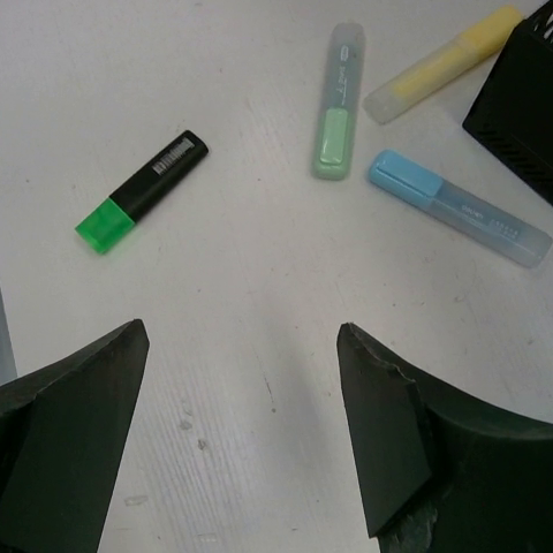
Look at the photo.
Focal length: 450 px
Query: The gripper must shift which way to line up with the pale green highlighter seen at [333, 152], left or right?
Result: Right
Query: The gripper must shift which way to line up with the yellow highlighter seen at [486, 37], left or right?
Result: Right
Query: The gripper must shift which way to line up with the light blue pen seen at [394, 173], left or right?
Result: Right
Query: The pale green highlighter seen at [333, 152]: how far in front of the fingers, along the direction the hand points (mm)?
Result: Around 169 mm
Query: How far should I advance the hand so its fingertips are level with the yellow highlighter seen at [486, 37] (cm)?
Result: Around 23.6 cm
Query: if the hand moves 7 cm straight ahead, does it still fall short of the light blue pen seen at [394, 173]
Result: Yes
